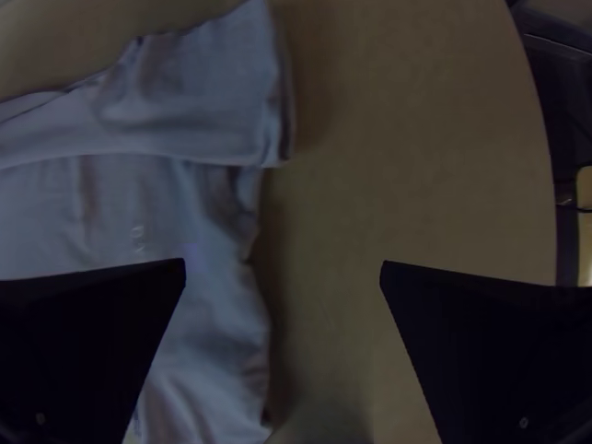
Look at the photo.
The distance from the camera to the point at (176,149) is 242 millimetres.
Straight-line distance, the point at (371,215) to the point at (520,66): 262 millimetres.
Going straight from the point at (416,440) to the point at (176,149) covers 392 millimetres.
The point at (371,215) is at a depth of 269 millimetres.
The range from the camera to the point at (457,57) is 267 millimetres.
